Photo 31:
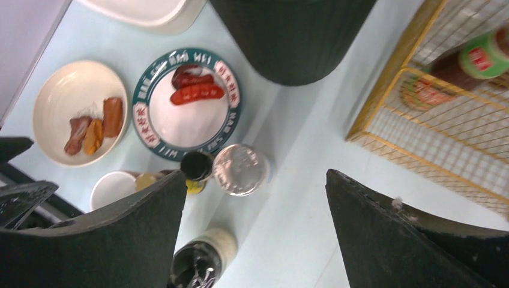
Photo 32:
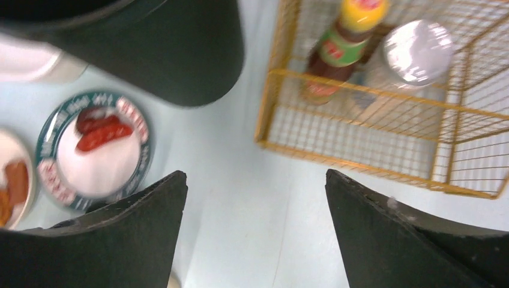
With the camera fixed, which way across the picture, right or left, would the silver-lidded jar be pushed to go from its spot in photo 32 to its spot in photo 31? left
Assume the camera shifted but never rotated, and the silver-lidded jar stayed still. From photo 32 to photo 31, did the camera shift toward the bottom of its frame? no
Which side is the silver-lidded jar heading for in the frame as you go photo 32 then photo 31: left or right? left
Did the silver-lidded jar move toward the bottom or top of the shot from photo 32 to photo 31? bottom
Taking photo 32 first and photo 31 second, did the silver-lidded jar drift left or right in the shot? left
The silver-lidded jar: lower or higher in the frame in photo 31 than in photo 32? lower
